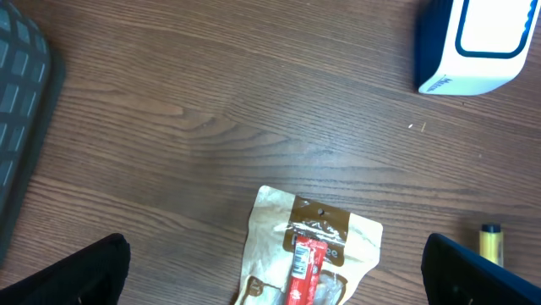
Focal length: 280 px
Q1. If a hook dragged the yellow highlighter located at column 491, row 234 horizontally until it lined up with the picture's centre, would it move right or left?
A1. left

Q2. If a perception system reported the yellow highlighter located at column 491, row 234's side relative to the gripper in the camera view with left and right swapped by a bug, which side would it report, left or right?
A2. left

